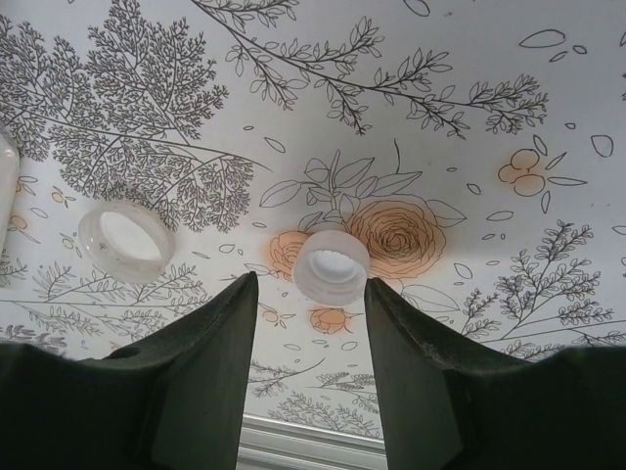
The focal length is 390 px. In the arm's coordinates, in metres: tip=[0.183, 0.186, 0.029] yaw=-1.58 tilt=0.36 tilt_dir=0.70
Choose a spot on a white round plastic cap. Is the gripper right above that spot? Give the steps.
White round plastic cap: at (124, 237)
Going straight down, the gripper lands at: (316, 265)
Gap right in the image ≈ -0.090 m
Gap up in the image ≈ 0.000 m
Image right, in the arm's axes = (cos(yaw), sin(yaw)) = (cos(-1.58), sin(-1.58)) = (-0.009, -1.000)
Image up, in the arm's axes = (-sin(yaw), cos(yaw)) = (1.000, -0.009)
Move = gap right * image right + gap up * image up = -0.090 * (-0.009, -1.000) + 0.000 * (1.000, -0.009) = (0.001, 0.090) m
Target = tip + move = (0.183, 0.186) + (0.001, 0.090) = (0.184, 0.276) m
Distance to move = sqrt(0.001^2 + 0.090^2) = 0.090 m
Lined up (within 0.02 m)? 0.090 >= 0.02, so no
